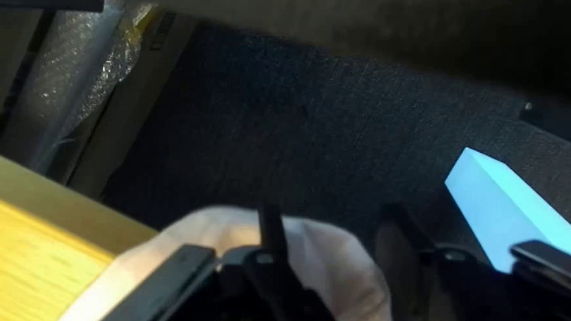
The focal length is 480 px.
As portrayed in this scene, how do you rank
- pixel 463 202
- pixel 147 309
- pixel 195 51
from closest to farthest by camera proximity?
pixel 147 309, pixel 463 202, pixel 195 51

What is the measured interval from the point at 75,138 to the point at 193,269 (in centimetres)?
62.6

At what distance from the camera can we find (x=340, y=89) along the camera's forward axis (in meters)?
0.851

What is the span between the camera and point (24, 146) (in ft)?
2.067

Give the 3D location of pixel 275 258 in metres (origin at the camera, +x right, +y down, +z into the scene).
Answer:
(-0.003, 0.025, 0.122)

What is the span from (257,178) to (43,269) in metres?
0.742

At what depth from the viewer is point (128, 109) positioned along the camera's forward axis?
808 mm

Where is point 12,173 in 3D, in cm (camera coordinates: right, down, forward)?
(-10.6, 0.5, 17.9)

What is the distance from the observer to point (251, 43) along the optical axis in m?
0.850

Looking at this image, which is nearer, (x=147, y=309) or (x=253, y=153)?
(x=147, y=309)

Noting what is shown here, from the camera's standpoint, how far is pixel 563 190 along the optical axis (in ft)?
2.799

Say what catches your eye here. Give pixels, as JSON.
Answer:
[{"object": "cloth", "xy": [332, 258]}]

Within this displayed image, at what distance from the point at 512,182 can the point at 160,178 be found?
24.33 inches

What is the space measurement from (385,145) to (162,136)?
1.376ft

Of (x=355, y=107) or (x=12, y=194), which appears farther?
(x=355, y=107)

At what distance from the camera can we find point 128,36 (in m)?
0.627

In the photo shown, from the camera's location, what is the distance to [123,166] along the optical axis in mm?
939

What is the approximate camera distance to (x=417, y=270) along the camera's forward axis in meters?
0.125
